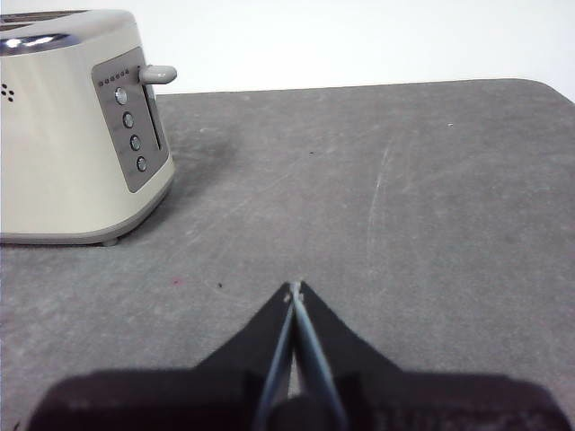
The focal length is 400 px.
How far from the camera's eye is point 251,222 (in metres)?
0.386

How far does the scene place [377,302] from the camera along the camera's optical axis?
287mm

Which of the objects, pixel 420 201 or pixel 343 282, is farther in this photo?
pixel 420 201

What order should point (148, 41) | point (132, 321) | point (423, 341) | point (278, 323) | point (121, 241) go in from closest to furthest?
point (278, 323), point (423, 341), point (132, 321), point (121, 241), point (148, 41)

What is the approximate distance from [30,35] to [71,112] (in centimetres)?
5.5

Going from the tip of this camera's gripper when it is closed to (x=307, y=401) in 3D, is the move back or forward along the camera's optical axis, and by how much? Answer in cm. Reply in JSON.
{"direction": "back", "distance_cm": 3.7}

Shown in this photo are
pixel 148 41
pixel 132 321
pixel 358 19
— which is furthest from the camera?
pixel 148 41

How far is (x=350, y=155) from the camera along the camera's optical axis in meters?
0.491

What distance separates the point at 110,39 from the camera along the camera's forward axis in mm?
321

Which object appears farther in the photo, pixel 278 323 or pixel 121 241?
pixel 121 241

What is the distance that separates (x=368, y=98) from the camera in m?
0.669

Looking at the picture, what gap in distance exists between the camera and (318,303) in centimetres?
11.1

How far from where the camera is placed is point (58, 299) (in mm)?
314

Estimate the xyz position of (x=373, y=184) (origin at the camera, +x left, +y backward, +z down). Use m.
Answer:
(-0.083, -0.428, -0.031)

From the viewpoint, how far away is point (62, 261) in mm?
354

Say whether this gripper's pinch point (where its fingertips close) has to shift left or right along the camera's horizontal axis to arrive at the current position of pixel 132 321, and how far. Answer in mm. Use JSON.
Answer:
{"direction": "left", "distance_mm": 117}

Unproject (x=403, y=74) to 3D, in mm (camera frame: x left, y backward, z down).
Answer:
(-192, -714, -245)

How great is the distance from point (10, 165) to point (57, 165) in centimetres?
3.7

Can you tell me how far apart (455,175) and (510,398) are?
16.00 inches

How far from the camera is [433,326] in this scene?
0.266m

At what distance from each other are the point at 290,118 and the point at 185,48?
263mm

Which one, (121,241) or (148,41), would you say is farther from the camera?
(148,41)

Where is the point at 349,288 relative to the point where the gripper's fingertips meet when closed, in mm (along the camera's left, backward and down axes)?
(-40, -177, 26)

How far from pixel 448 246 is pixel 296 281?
12.9cm

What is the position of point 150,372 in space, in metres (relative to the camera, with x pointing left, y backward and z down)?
(0.021, -0.058, 0.023)

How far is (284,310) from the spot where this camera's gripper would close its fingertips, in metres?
0.018

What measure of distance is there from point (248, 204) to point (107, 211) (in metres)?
0.131
